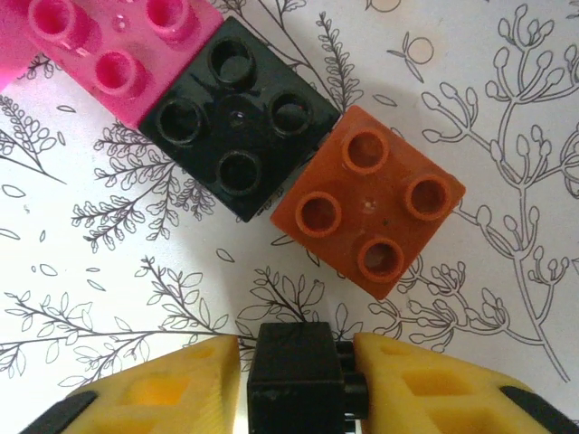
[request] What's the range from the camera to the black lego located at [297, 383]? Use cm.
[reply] It's roughly 6.8 centimeters from the lens.
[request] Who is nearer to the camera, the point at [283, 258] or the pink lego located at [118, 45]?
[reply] Should be the pink lego located at [118, 45].
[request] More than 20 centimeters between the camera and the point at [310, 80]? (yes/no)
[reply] no
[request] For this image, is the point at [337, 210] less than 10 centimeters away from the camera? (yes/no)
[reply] yes
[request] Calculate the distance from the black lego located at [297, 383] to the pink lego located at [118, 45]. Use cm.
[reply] Best guess: 7.7 centimeters.
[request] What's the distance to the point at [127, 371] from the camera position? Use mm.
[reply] The camera is 71 millimeters from the point at [127, 371].
